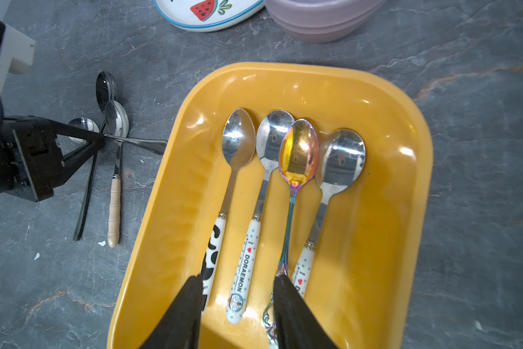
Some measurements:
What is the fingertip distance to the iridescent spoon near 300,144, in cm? 11.6 centimetres.
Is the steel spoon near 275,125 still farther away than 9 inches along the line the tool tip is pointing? No.
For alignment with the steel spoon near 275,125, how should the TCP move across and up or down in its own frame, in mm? 33 millimetres right; 45 millimetres up.
